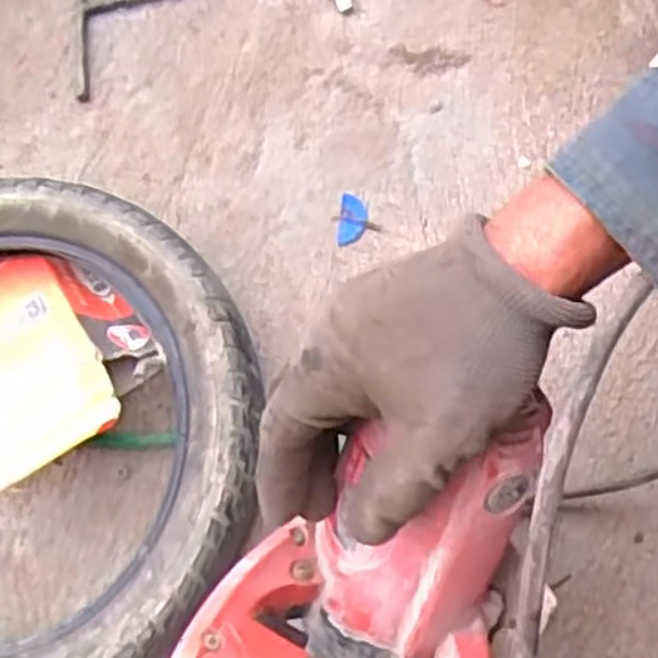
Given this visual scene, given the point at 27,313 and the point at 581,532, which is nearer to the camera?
the point at 581,532

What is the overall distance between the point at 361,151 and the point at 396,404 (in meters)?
0.37

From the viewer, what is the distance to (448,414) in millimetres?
318

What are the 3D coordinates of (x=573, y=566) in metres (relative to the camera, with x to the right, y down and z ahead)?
(0.146, 0.142, 0.525)

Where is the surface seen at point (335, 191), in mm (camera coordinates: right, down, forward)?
(5, -101, 648)

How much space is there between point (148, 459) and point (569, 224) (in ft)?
1.25

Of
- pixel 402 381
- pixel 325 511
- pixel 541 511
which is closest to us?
pixel 541 511

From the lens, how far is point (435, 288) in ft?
1.06

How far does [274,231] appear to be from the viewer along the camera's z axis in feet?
2.11

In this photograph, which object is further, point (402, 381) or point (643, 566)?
point (643, 566)

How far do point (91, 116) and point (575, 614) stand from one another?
1.664 ft

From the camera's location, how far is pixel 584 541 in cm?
52.8

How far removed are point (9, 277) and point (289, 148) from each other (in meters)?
0.22

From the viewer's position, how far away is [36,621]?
58.3 cm

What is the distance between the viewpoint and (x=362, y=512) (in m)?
0.35

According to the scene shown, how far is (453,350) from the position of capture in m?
0.31

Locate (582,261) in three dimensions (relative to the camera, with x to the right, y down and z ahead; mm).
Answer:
(90, -24, 307)

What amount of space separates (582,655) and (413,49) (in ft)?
1.45

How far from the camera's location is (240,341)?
553 mm

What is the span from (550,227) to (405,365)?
7.2cm

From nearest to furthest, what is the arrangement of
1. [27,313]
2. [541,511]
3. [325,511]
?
[541,511]
[325,511]
[27,313]

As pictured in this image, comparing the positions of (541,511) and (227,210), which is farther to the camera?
(227,210)

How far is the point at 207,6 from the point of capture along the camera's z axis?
28.34 inches
